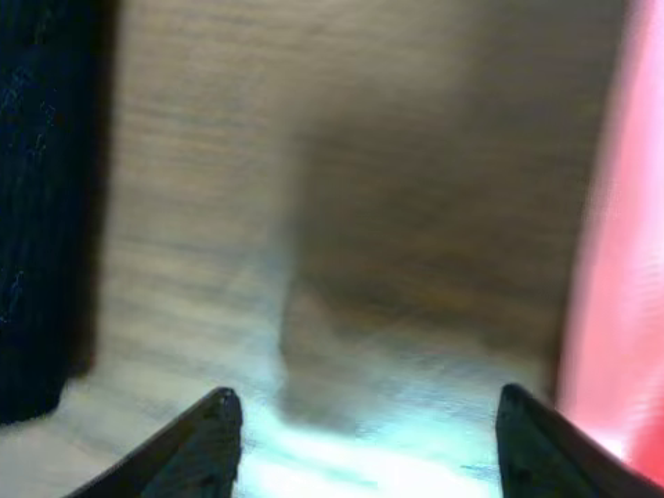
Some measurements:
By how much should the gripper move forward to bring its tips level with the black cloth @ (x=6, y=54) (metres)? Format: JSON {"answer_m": 0.048}
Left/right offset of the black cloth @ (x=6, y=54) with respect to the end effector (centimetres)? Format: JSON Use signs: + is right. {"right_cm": -8.6}
